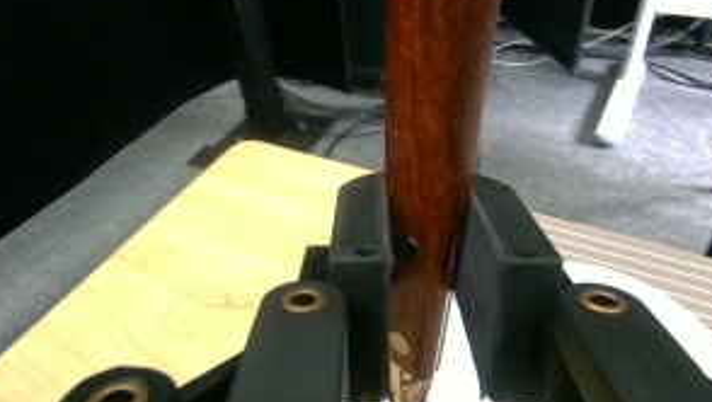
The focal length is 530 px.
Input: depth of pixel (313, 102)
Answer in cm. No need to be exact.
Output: 177 cm
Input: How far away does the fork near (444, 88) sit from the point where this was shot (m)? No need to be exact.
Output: 0.08 m
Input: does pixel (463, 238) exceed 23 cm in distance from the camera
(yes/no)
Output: no
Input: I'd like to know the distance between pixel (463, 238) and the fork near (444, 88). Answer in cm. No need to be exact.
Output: 3 cm
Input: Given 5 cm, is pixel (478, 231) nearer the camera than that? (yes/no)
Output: no
